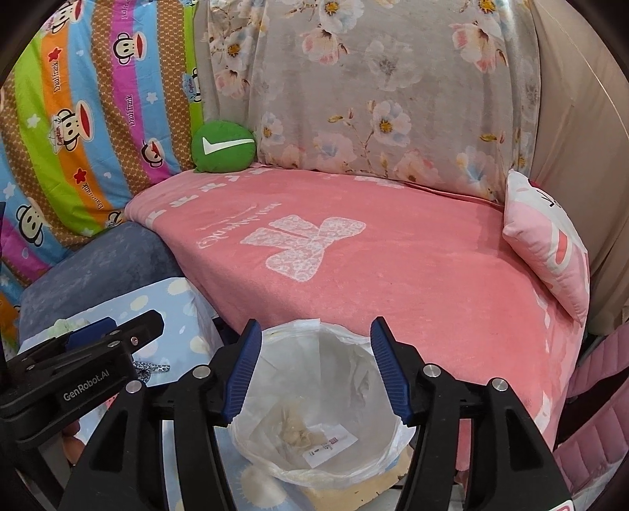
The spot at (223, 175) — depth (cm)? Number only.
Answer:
102.0
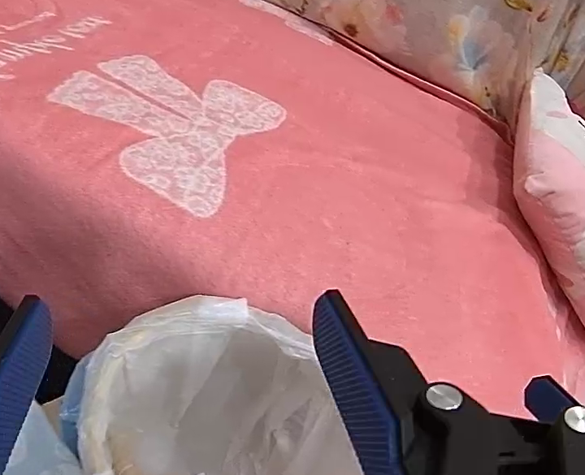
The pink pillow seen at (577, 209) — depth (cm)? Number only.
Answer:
62.8
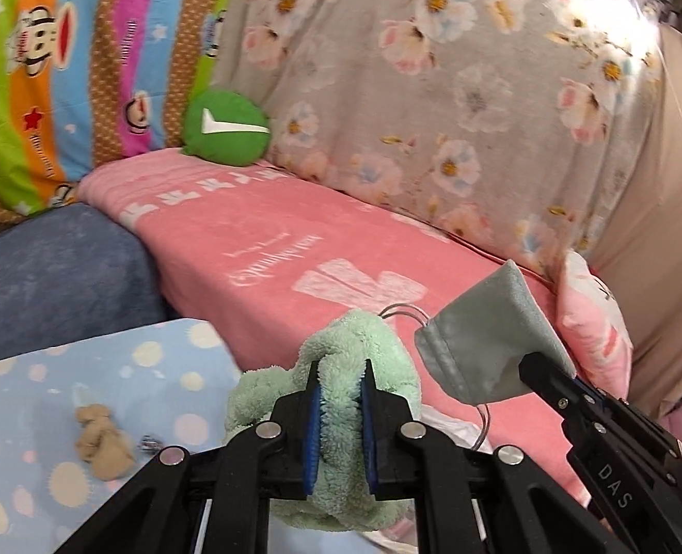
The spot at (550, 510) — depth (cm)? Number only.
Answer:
4.2
